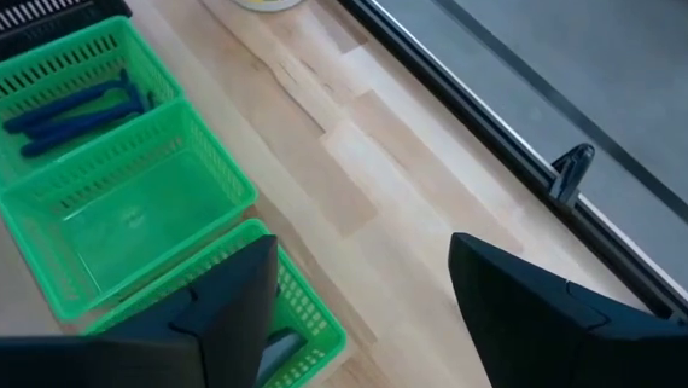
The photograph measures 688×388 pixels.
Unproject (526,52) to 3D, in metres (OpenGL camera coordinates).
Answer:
(0.809, 0.625, -1.752)

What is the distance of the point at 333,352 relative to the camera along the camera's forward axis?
0.258 m

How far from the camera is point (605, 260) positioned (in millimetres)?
371

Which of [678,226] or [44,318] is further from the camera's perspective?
[678,226]

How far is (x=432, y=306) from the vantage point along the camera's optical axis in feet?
1.104

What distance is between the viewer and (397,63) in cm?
44.2

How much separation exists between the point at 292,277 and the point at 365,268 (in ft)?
0.268

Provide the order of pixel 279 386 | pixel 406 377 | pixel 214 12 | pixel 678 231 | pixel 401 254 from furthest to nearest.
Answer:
1. pixel 678 231
2. pixel 214 12
3. pixel 401 254
4. pixel 406 377
5. pixel 279 386

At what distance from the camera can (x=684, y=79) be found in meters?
1.801

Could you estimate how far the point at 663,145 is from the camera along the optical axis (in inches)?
64.39

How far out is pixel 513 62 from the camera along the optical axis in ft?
5.635

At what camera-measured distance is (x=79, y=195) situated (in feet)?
1.032

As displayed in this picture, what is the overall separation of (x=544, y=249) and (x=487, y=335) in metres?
0.324

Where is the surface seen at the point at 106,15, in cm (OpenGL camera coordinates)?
(-24.9, 18.8, -40.4)

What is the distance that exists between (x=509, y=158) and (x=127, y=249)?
0.362m

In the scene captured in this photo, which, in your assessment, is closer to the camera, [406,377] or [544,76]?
[406,377]

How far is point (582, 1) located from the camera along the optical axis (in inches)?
76.21

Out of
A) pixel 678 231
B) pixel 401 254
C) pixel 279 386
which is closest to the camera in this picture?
pixel 279 386

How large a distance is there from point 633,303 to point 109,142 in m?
0.468

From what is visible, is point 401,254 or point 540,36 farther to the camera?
point 540,36

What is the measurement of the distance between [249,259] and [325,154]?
0.983ft

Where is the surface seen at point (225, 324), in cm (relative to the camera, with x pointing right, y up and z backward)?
(-2.0, -2.2, -6.7)

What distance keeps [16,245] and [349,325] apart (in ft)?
0.906
